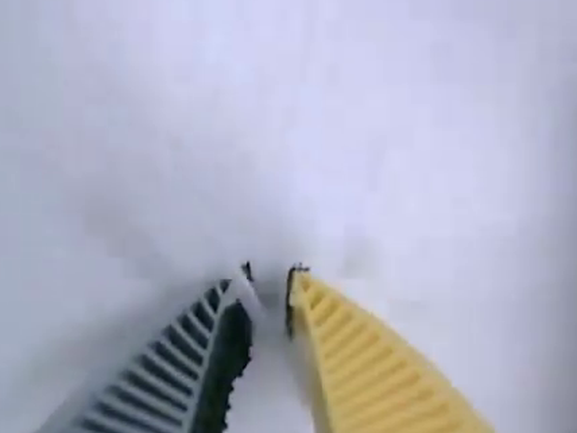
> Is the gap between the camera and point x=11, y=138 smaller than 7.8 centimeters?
no
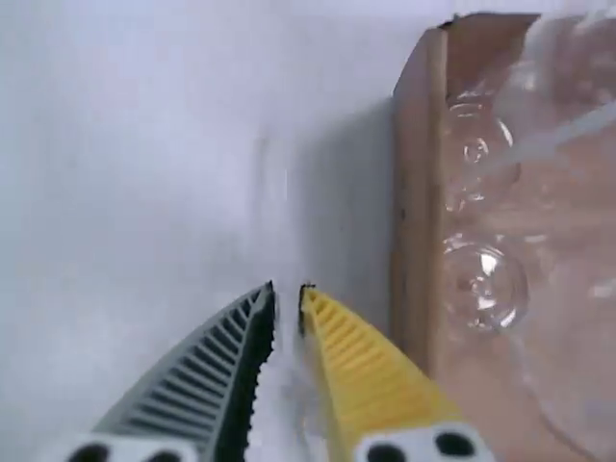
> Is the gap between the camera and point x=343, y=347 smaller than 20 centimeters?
yes
